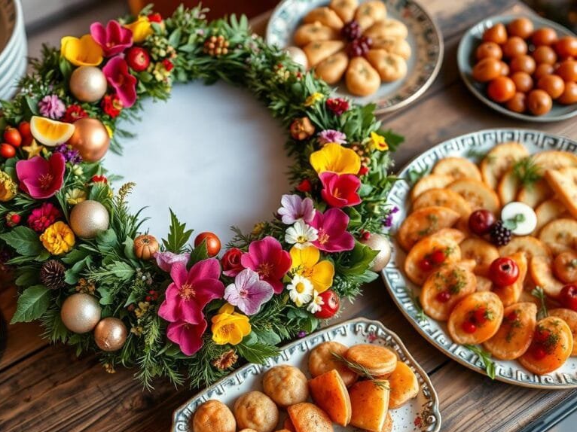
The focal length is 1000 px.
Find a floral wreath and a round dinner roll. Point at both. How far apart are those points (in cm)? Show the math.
Floral wreath: pixel (177, 275), depth ≈ 91.0 cm
Round dinner roll: pixel (285, 385), depth ≈ 95.2 cm
Difference across the image ≈ 14.9 cm
Depth difference = 95.2 - 91.0 = 4.2 cm
Distance = √(difference across the image² + depth difference²) = √(14.9² + 4.2²) = 15.5 cm
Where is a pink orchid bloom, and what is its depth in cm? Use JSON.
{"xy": [191, 291], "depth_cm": 91.3}
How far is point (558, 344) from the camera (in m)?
0.975
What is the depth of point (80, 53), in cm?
104.3
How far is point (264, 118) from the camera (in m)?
1.084
